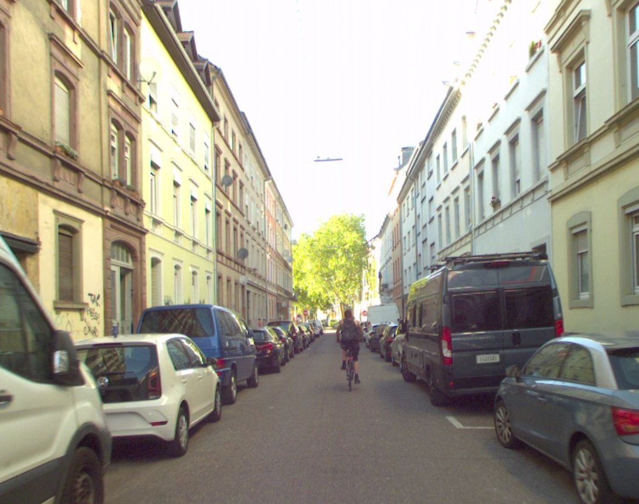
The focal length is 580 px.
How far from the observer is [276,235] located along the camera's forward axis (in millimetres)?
60328

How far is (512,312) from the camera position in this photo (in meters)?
9.38

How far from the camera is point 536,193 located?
16821 mm

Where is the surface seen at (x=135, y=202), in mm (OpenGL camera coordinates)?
(-5630, 1418, -18368)

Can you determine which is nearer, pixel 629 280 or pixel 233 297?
pixel 629 280

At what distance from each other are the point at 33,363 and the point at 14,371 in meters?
0.32

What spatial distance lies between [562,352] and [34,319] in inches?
180

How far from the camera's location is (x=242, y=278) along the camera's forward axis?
36896 mm

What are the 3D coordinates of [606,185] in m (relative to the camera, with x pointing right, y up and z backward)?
(6.07, 1.33, -12.43)

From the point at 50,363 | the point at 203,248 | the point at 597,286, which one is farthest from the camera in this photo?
the point at 203,248

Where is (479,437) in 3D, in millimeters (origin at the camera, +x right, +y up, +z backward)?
(2135, -2434, -7478)

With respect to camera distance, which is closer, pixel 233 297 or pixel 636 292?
pixel 636 292

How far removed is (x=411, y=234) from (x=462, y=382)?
35.9 m

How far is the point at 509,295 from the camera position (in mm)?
9392

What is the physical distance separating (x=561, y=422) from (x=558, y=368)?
0.61 meters

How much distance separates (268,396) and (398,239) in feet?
142

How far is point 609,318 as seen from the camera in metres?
12.2

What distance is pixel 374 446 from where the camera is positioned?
6837 millimetres

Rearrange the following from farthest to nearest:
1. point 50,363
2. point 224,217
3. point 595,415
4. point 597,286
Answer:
point 224,217 → point 597,286 → point 595,415 → point 50,363

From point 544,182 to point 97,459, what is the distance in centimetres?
1465

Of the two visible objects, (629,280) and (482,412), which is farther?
(629,280)

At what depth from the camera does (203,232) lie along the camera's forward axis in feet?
90.5

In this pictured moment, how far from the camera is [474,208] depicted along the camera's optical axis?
24155mm
